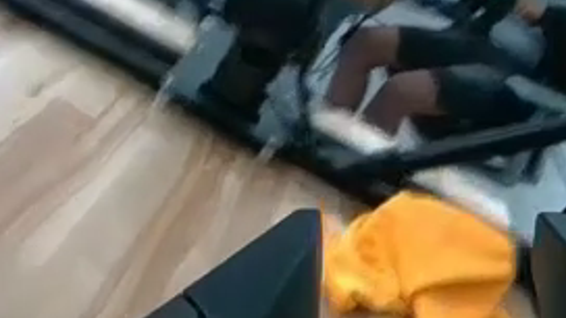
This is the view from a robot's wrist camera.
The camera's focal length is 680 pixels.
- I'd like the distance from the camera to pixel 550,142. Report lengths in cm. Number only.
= 61
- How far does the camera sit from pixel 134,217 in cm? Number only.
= 50
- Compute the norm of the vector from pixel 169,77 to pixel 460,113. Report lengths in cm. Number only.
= 124
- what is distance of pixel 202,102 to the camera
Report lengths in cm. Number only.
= 64
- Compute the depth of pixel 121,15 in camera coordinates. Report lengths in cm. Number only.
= 72
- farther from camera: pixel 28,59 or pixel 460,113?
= pixel 460,113
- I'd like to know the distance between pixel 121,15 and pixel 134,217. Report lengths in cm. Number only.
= 30
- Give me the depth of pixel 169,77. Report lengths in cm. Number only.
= 64
